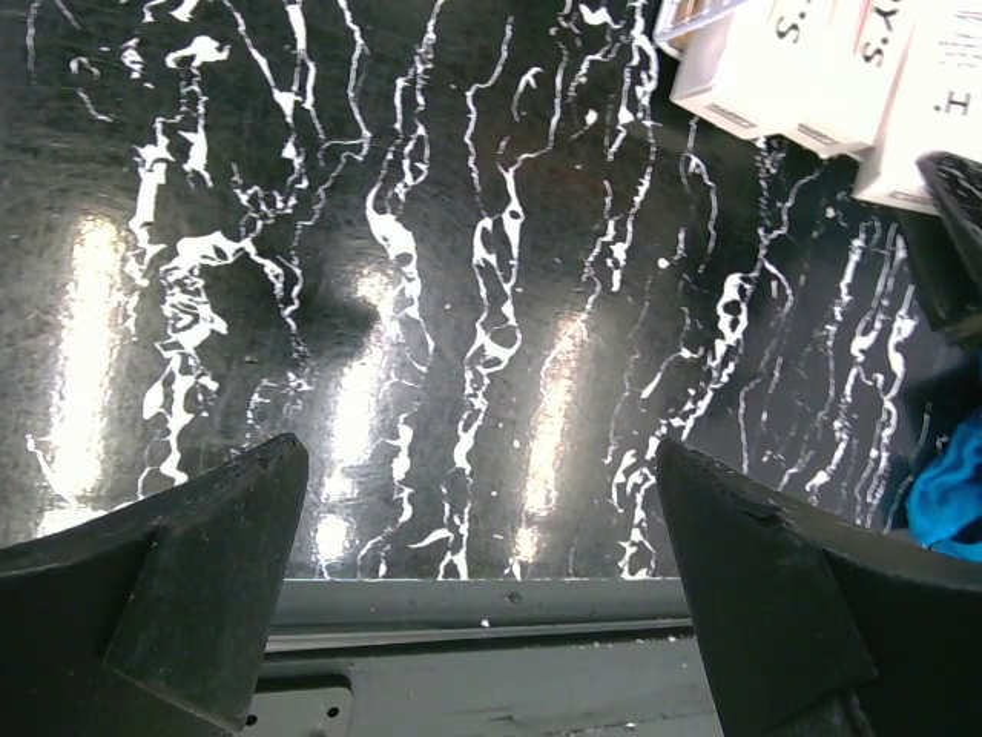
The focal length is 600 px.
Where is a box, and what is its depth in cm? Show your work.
Position in the image: (738, 77)
Edge pixels: (689, 42), (801, 73)
Size in the image = sqrt((801 - 689)**2 + (73 - 42)**2) = 116 px
True size ~ 5.8 cm
Distance = focal length * true size / size in the image = 600 * 5.8 / 116 = 30.0 cm
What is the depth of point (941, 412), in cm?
47.8
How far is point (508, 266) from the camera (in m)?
0.306
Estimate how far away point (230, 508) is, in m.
0.102
